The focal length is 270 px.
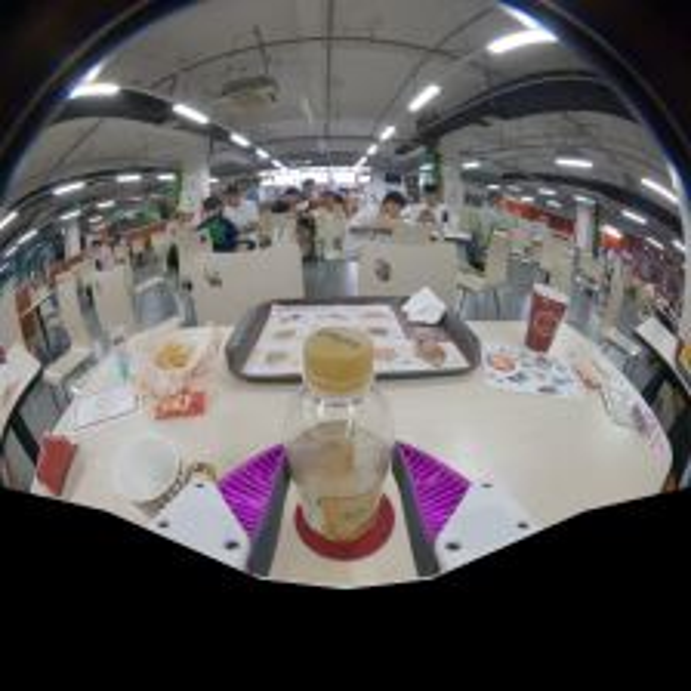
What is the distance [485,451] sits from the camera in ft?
0.863

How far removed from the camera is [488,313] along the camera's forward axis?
2.522m

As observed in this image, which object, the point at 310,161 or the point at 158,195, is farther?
the point at 310,161

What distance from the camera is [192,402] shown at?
0.319 meters

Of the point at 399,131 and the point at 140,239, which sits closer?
the point at 140,239

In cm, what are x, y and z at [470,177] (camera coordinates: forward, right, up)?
(601.2, 353.3, 477.8)

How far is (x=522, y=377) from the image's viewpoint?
0.380 metres

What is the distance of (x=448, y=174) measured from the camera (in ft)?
17.257

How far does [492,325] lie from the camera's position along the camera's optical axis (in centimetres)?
55.3

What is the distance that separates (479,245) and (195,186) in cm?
606.3

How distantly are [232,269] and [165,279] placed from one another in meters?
2.073

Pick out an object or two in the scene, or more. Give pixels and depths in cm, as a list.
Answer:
- white paper cup [146, 470]: 19.3 cm

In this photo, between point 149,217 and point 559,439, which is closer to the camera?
point 559,439

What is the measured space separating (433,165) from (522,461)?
7.094 m

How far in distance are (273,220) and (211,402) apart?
3438 mm

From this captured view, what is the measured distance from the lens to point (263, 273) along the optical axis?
72.6cm

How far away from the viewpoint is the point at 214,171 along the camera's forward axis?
18.934 feet

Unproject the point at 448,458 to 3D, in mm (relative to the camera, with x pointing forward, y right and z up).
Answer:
(262, 111, -125)
